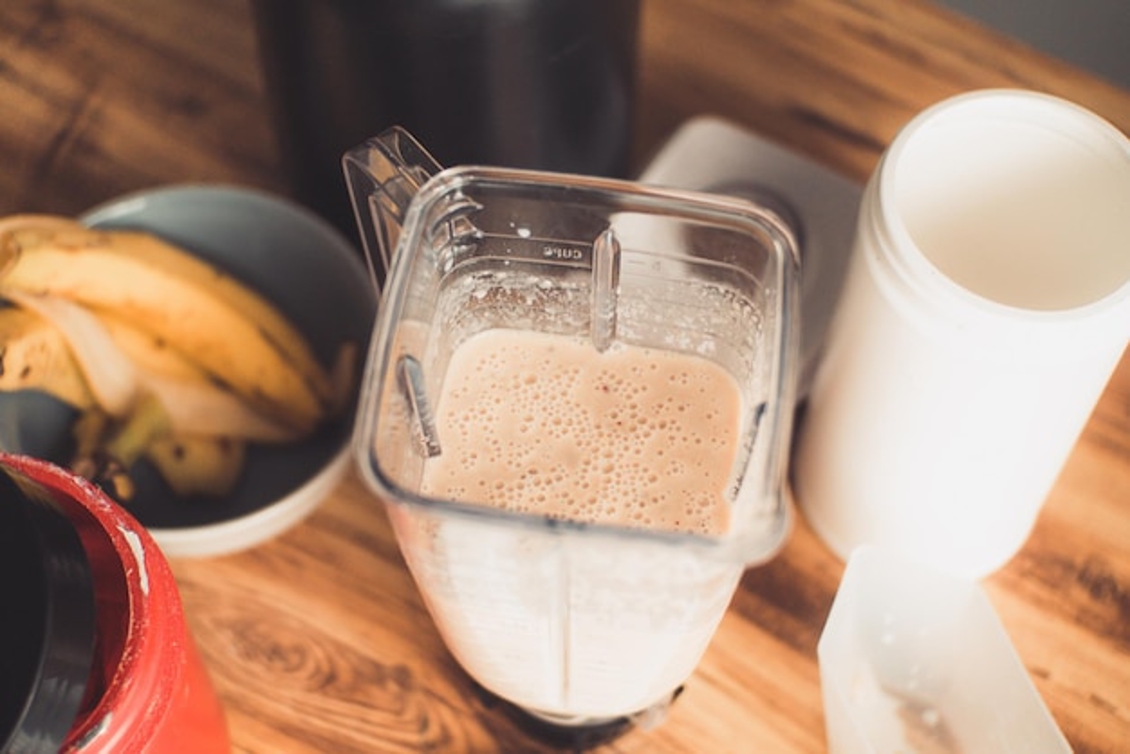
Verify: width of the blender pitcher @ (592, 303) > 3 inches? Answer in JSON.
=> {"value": true}
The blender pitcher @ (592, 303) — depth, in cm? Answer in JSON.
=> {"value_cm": 77.8}
